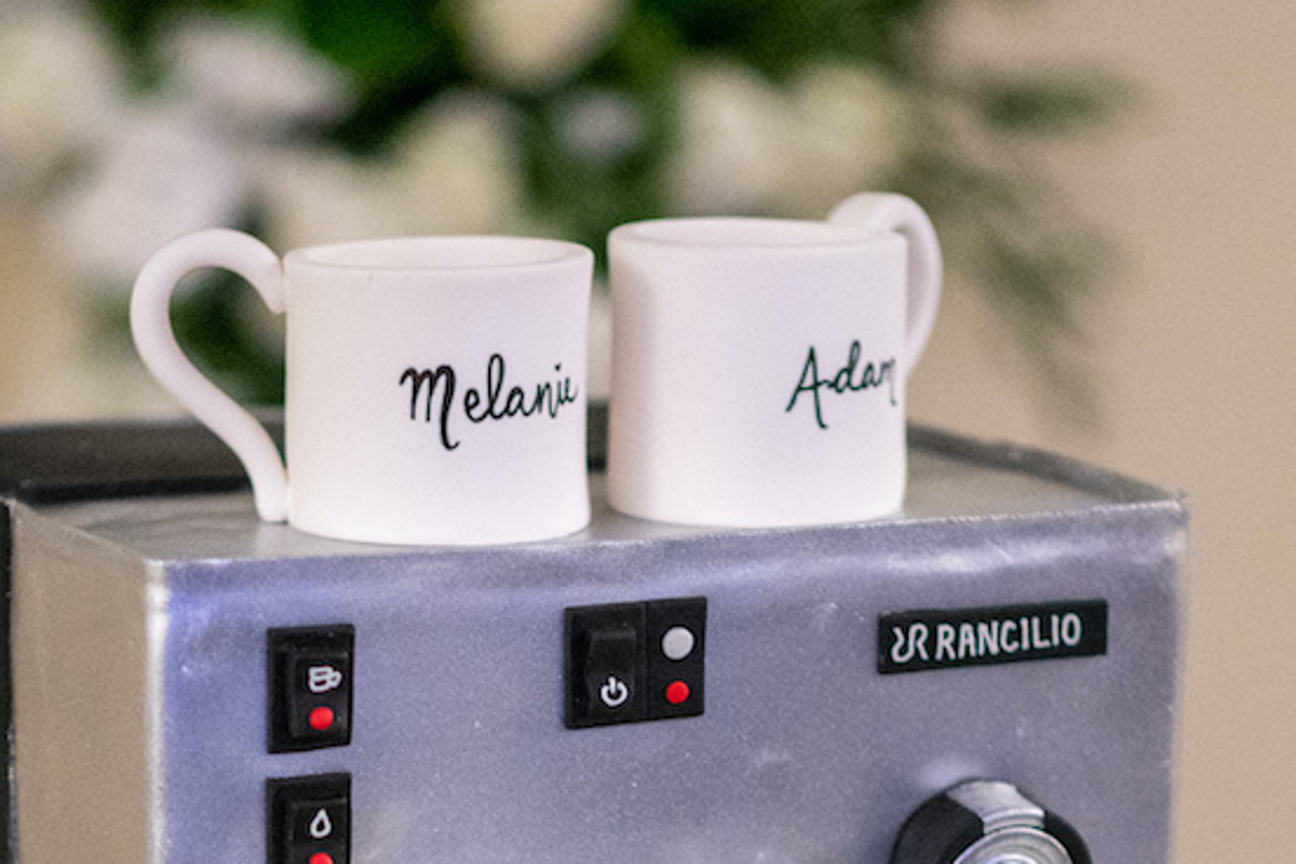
i need the depth for the espresso machine top panel seen at column 567, row 773
1: 163.8 centimetres
2: 104.3 centimetres
=> 2
Give me the range from the camera to pixel column 872, row 818.
1: 107.7 centimetres
2: 183.3 centimetres
=> 1
Tell me the distance from the camera to pixel column 1022, row 764.
1: 219.5 centimetres
2: 109.0 centimetres
=> 2
Estimate the true distance between the espresso machine top panel seen at column 567, row 773 and pixel column 433, row 456.
1: 58.4 centimetres
2: 7.2 centimetres
3: 14.4 centimetres
4: 29.0 centimetres
=> 2
Pixel column 480, row 459 is how far from the camera?
1: 291.3 centimetres
2: 102.5 centimetres
3: 60.8 centimetres
4: 172.8 centimetres
=> 2
